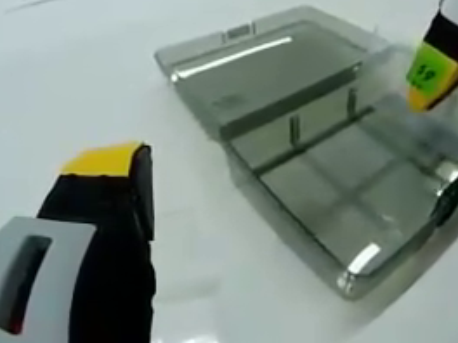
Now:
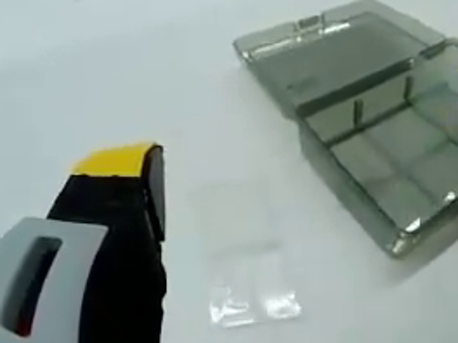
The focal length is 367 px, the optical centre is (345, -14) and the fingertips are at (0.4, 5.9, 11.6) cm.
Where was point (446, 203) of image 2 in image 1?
[413, 233]
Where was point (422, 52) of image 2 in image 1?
[364, 60]
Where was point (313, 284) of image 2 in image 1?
[256, 334]
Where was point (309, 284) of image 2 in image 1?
[252, 334]
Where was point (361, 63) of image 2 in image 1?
[298, 75]
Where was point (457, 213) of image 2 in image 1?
[420, 245]
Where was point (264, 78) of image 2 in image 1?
[188, 95]
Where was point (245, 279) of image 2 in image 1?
[177, 329]
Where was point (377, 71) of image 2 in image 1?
[315, 83]
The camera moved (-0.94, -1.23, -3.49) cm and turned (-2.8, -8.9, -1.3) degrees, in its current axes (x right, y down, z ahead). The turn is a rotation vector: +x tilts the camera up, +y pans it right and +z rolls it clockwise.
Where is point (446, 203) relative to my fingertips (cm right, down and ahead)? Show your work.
Same point in image 1: (413, 233)
Lens distortion: too large to triangulate
Depth by eye ≈ 16.2 cm
Right of the camera ≈ 5.3 cm
Down from the camera ≈ 11.4 cm
Offset = (right, down, depth) − fingertips = (5.3, 11.4, 16.2) − (0.4, 5.9, 11.6) = (4.9, 5.5, 4.6) cm
Would closing now pinch that exact spot? no
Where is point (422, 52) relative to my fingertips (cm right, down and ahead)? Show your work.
Same point in image 1: (364, 60)
Lens distortion: small
With the camera's turn undone = (364, 60) rotated by (2.8, 8.9, 1.3) degrees = (420, 44)
Disparity in y = 44 − 52 = -8 px, too small to triangulate
Depth by eye ≈ 29.4 cm
Right of the camera ≈ 6.3 cm
Down from the camera ≈ 5.5 cm
Offset = (right, down, depth) − fingertips = (6.3, 5.5, 29.4) − (0.4, 5.9, 11.6) = (5.9, -0.4, 17.8) cm
Would closing now pinch that exact spot? no
